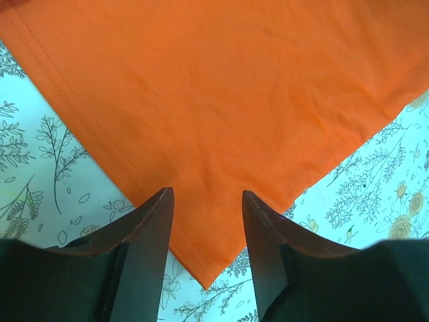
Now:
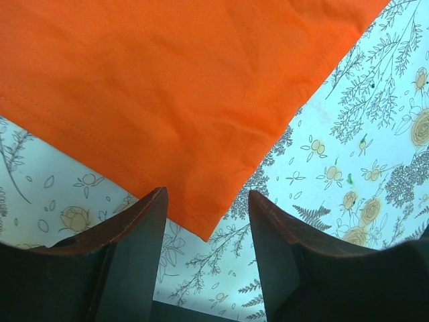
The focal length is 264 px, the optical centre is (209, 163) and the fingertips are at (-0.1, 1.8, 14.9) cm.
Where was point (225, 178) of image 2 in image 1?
[233, 234]
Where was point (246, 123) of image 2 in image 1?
[262, 190]
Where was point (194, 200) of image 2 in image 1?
[203, 246]
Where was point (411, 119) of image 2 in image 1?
[391, 222]
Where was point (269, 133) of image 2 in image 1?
[279, 204]
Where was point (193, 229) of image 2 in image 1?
[196, 273]
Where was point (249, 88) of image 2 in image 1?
[270, 162]
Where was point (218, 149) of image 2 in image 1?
[234, 207]
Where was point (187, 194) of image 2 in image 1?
[198, 238]
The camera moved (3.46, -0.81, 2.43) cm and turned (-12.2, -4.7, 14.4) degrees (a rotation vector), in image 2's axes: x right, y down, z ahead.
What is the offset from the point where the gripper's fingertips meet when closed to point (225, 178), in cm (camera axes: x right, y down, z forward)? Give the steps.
In image 1: (233, 234)
Lens distortion: small
With the camera's turn undone = (233, 234) rotated by (12.2, 4.7, -14.4) degrees = (264, 167)
Parallax in x = 264 - 225 = 39 px
Pixels from centre = 264 - 209 = 55 px
Depth = (focal length × move right - pixels from centre × move ahead) / parallax = (264 × 3.46 - 55 × 2.43) / 39 = (913.44 - 133.65) / 39 = 779.79 / 39 = 20.0 cm
Right of the camera = (x - centre x) × depth / focal length = (225 - 209) × 20.0 / 264 = 1.2 cm
Down from the camera = (y - centre y) × depth / focal length = (178 - 163) × 20.0 / 264 = 1.1 cm
Offset = (right, down, depth) - fingertips = (1.2, 1.1, 20.0) - (-0.1, 1.8, 14.9) = (1.3, -0.7, 5.1) cm
Would the fingertips close on that exact spot? no
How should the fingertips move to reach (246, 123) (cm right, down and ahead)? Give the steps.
In image 1: (262, 190)
Lens distortion: small
With the camera's turn undone = (262, 190) rotated by (12.2, 4.7, -14.4) degrees = (283, 117)
Parallax in x = 283 - 246 = 37 px
Pixels from centre = 283 - 209 = 74 px
Depth = (focal length × move right - pixels from centre × move ahead) / parallax = (264 × 3.46 - 74 × 2.43) / 37 = (913.44 - 179.82) / 37 = 733.62 / 37 = 19.8 cm
Right of the camera = (x - centre x) × depth / focal length = (246 - 209) × 19.8 / 264 = 2.8 cm
Down from the camera = (y - centre y) × depth / focal length = (123 - 163) × 19.8 / 264 = -3.0 cm
Offset = (right, down, depth) - fingertips = (2.8, -3.0, 19.8) - (-0.1, 1.8, 14.9) = (2.9, -4.8, 4.9) cm
Would the fingertips close on that exact spot? no
